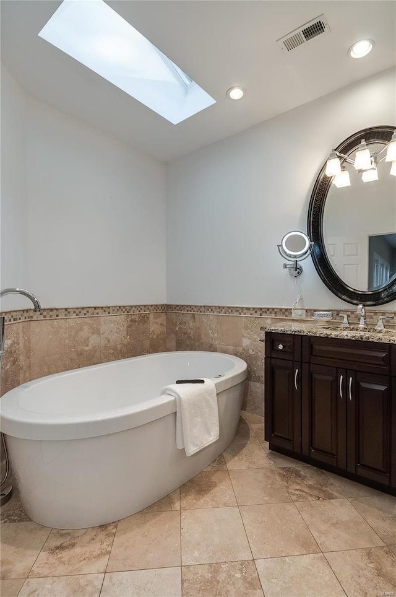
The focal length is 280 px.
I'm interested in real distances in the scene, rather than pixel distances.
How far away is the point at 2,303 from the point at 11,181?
2.95 ft

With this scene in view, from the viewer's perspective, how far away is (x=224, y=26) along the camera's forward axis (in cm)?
168

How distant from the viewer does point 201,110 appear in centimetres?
246

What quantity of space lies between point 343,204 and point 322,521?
208cm

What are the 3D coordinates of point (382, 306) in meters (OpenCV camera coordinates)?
(1.31, 0.05, 2.02)

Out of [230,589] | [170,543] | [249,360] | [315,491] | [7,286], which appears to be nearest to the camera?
[230,589]

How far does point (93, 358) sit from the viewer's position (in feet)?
8.83

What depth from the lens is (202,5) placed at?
1.57 metres

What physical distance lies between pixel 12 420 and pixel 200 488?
1125mm

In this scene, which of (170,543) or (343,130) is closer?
(170,543)

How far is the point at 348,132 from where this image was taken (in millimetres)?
2191

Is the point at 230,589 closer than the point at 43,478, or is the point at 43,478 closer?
the point at 230,589

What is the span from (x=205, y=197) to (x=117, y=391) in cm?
214

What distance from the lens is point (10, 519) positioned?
1476 mm

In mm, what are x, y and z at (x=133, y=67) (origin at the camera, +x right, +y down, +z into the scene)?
(-503, -1799, 2215)

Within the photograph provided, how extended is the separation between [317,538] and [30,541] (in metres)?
1.37

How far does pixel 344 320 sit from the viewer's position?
210 centimetres

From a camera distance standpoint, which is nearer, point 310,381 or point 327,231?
point 310,381

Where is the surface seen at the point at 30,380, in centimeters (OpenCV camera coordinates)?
(-135, 66, 228)

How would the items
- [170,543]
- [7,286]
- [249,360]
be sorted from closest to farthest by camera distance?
[170,543] → [7,286] → [249,360]

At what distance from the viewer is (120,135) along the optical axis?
2.84 meters

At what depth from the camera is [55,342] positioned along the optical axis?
7.94ft

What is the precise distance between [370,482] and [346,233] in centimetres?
168
